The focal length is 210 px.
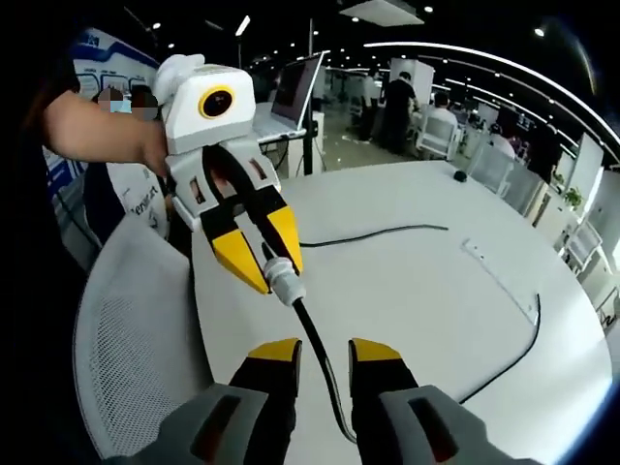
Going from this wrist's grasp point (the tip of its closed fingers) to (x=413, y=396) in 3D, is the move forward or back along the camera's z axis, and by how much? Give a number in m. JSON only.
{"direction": "back", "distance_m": 0.078}

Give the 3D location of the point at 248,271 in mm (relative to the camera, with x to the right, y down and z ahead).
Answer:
(-44, 20, 125)

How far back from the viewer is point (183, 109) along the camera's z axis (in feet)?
0.330

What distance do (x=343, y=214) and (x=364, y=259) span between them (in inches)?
5.56

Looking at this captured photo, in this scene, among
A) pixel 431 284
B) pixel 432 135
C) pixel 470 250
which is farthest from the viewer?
pixel 432 135

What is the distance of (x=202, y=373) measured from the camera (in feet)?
0.717

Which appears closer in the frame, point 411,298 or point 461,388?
point 461,388

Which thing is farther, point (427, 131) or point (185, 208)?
point (427, 131)

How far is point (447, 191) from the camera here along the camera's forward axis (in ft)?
2.040

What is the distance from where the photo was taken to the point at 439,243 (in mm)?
415

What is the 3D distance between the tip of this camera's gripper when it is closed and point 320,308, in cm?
17.6

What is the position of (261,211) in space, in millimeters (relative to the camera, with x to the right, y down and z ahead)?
(-42, -21, 145)

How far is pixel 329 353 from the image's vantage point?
246 millimetres

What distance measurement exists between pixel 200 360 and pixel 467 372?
16.07 inches

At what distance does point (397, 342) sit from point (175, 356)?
0.322 meters

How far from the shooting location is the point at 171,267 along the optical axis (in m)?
0.300

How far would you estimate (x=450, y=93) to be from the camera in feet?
8.382

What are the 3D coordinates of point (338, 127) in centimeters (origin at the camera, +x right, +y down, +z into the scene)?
(44.5, -245.6, 394.5)

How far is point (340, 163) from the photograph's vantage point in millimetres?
2497

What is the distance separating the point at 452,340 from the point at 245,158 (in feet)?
1.218

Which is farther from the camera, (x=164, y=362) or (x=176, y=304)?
(x=176, y=304)

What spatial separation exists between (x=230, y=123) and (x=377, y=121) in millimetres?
3911

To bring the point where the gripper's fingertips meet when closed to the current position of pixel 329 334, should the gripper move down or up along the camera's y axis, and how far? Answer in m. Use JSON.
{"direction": "down", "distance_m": 0.069}

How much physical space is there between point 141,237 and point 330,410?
37.8 cm

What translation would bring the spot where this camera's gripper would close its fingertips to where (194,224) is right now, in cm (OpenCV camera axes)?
(-9.3, -7.4, 0.3)

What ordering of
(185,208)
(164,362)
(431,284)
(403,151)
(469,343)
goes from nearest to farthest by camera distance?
1. (185,208)
2. (164,362)
3. (469,343)
4. (431,284)
5. (403,151)

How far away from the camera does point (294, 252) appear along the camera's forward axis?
14.3cm
